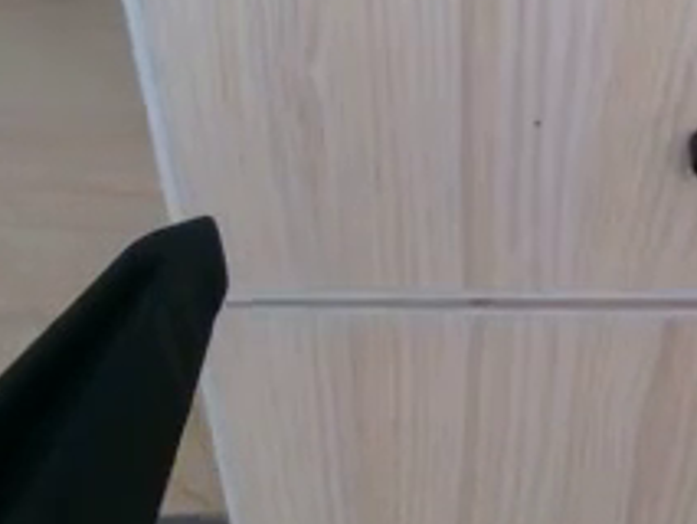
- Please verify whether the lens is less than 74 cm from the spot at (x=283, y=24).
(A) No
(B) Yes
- B
